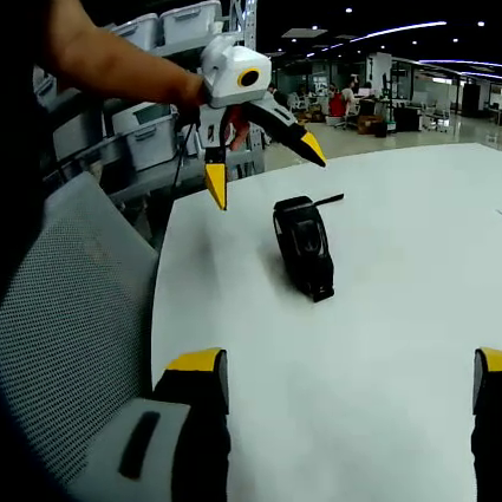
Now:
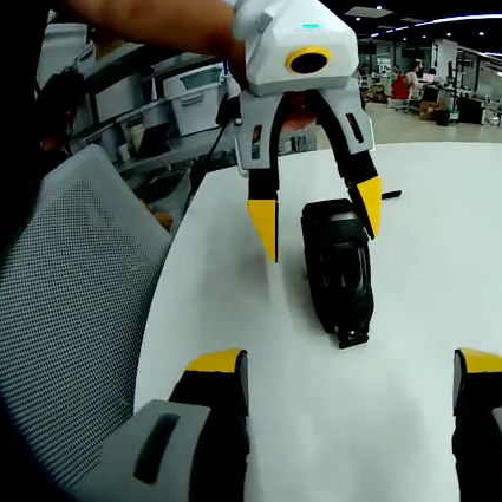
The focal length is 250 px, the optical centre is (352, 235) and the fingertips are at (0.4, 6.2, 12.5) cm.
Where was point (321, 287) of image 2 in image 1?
[295, 255]
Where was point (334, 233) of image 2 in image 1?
[298, 216]
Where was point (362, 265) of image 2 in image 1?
[321, 236]
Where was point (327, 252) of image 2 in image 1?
[296, 228]
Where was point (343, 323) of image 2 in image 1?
[314, 282]
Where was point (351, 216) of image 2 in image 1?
[309, 204]
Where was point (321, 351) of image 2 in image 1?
[301, 313]
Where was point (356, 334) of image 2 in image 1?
[325, 289]
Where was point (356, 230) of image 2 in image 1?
[315, 214]
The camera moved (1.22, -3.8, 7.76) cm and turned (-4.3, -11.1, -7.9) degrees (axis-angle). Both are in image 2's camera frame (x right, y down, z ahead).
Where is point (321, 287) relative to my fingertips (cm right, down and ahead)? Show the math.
Same point in image 1: (295, 255)
Lens distortion: small
Without the rotation = (295, 255) rotated by (4.3, 11.1, 7.9) degrees = (343, 231)
Shift in y = 231 - 287 = -56 px
Pixels from centre = 231 - 235 = -4 px
Depth = (focal length * move down - pixels from centre * move ahead) / shift = (250 * (-3.8) - (-4) * 7.76) / (-56) = (-950 - (-31.04)) / (-56) = -918.96 / (-56) = 16.4 cm
Right of the camera = (x - centre x) * depth / focal length = (321 - 352) * 16.4 / 250 = -2.0 cm
Down from the camera = (y - centre y) * depth / focal length = (287 - 235) * 16.4 / 250 = 3.4 cm
From the fingertips = (right, down, depth) - fingertips = (-2.0, 3.4, 16.4) - (0.4, 6.2, 12.5) = (-2.4, -2.8, 3.9) cm
Between the fingers? no
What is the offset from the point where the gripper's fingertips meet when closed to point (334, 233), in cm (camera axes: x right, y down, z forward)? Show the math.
Same point in image 1: (298, 216)
Lens distortion: small
Without the rotation = (298, 216) rotated by (4.3, 11.1, 7.9) degrees = (351, 194)
Shift in y = 194 - 233 = -39 px
Pixels from centre = 194 - 235 = -41 px
Depth = (focal length * move down - pixels from centre * move ahead) / shift = (250 * (-3.8) - (-41) * 7.76) / (-39) = (-950 - (-318.16)) / (-39) = -631.84 / (-39) = 16.2 cm
Right of the camera = (x - centre x) * depth / focal length = (334 - 352) * 16.2 / 250 = -1.2 cm
Down from the camera = (y - centre y) * depth / focal length = (233 - 235) * 16.2 / 250 = -0.1 cm
From the fingertips = (right, down, depth) - fingertips = (-1.2, -0.1, 16.2) - (0.4, 6.2, 12.5) = (-1.6, -6.3, 3.7) cm
Between the fingers? no
